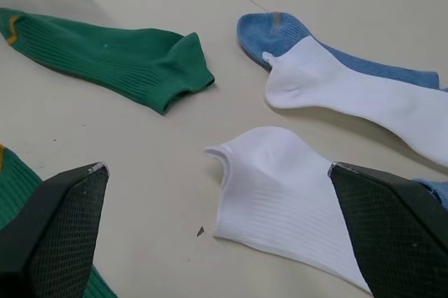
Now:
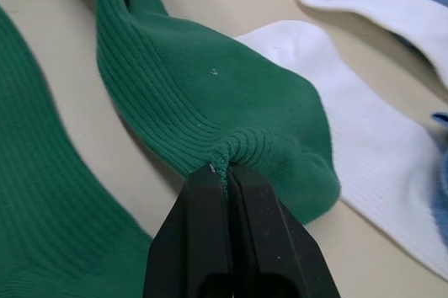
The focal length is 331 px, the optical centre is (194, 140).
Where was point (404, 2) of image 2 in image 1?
[360, 86]
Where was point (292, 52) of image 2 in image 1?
[271, 152]
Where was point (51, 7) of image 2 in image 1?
[69, 157]
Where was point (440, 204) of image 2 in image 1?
hidden
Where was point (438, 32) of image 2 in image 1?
[395, 106]
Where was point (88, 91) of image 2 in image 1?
[105, 223]
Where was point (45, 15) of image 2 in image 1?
[65, 165]
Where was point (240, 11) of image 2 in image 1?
[221, 125]
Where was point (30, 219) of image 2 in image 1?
out of view
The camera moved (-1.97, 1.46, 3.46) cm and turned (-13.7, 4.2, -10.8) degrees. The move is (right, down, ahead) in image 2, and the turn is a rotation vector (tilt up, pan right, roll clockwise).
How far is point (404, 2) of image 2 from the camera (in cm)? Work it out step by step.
Same point in image 1: (360, 86)
Lens distortion: too large to triangulate
Depth by eye: about 23.2 cm
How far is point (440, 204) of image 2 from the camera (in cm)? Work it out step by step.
Same point in image 1: hidden, so can't triangulate
Depth by eye: about 17.1 cm
